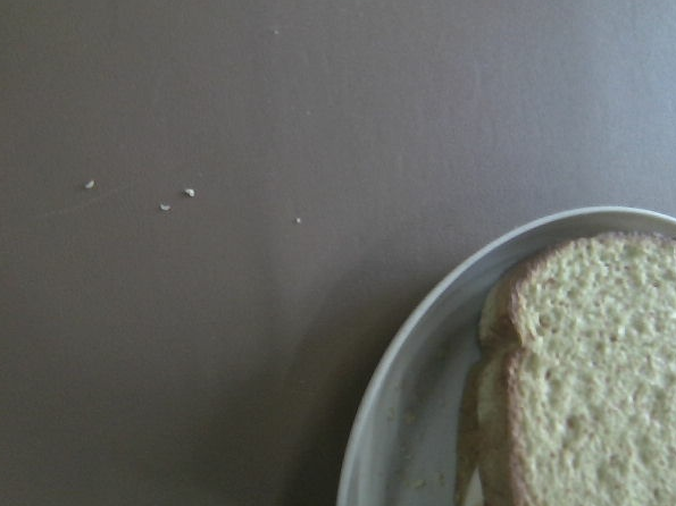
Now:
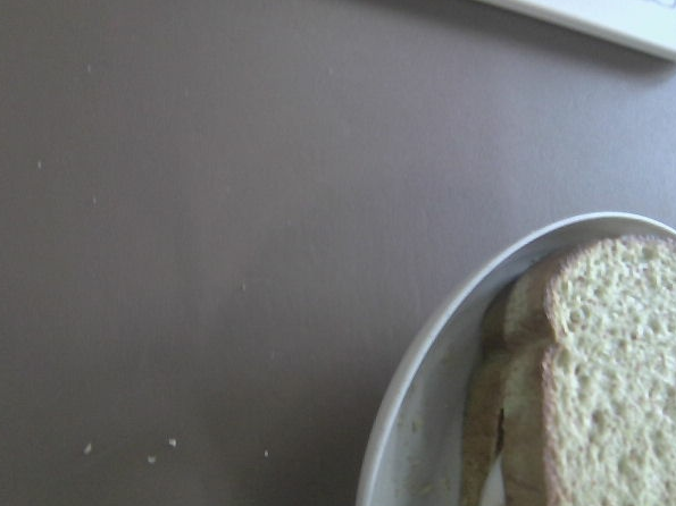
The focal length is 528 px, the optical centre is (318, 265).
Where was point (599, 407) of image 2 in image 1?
moved
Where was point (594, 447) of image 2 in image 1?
moved
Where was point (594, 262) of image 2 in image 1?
moved
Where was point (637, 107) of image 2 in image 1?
out of view
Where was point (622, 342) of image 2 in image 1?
moved
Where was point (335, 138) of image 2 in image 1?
out of view
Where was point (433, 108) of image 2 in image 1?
out of view
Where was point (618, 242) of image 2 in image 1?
moved
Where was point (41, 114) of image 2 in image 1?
out of view
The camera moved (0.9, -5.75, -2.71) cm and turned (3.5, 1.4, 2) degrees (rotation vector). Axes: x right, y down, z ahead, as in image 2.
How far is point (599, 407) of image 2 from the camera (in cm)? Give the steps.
Match in image 1: it moved, so can't triangulate
Estimated depth ≈ 15.1 cm
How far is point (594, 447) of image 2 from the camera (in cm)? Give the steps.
Match in image 1: it moved, so can't triangulate
Estimated depth ≈ 14.7 cm
